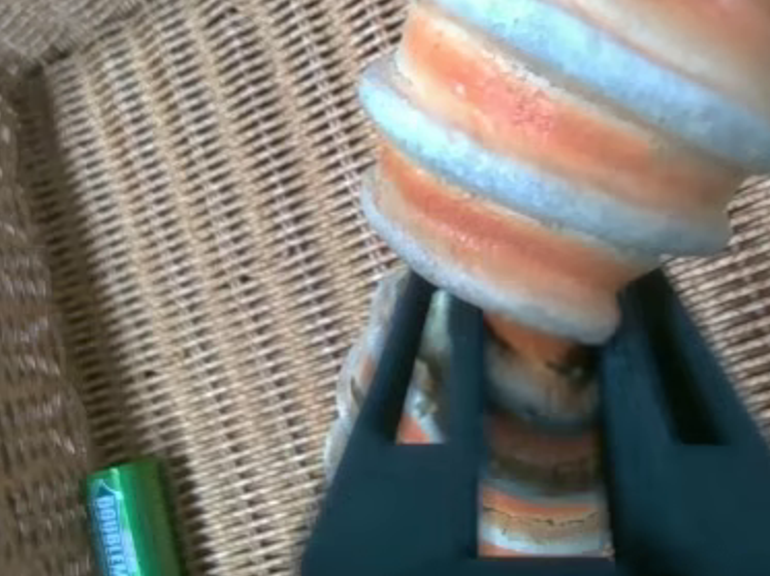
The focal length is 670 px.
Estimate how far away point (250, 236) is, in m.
0.262
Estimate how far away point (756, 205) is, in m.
0.209
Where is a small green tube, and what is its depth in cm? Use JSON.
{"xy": [133, 529], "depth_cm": 24.7}
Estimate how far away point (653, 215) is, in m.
0.081
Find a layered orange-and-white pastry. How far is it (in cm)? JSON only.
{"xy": [597, 112], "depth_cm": 7.6}
